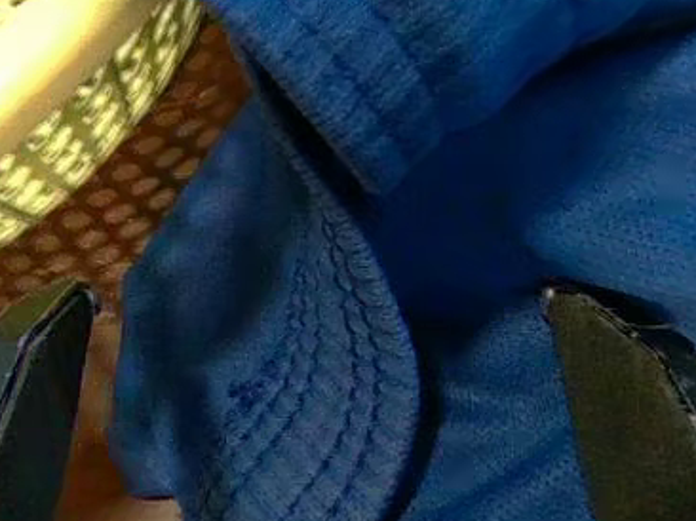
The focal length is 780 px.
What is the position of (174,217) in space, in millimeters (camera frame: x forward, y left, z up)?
(160, 37, 9)

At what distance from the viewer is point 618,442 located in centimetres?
9.1

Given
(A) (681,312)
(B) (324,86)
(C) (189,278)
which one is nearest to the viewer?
(B) (324,86)

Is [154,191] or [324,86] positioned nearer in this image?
[324,86]

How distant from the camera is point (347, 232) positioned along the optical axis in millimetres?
95

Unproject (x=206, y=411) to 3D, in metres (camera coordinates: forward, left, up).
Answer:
(0.129, 0.024, -0.025)

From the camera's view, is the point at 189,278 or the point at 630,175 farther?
the point at 189,278

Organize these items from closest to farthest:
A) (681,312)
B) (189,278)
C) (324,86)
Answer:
(324,86) < (681,312) < (189,278)

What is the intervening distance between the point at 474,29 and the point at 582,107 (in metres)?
0.03

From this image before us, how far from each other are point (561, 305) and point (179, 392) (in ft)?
0.22

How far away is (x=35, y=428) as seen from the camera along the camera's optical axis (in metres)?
0.08

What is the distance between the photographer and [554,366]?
10.7 centimetres

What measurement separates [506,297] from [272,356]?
0.120 feet

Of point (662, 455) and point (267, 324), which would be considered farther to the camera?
point (267, 324)

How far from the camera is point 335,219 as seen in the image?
0.09m

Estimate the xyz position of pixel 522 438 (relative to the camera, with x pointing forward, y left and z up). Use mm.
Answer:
(106, -23, -23)

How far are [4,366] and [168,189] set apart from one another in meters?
0.12

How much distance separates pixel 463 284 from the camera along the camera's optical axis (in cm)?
11.4

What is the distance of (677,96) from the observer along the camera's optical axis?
10.0 centimetres

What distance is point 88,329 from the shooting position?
95 millimetres

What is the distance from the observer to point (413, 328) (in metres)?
0.12

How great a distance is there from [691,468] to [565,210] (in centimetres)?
3.7

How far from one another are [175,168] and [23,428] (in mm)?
124
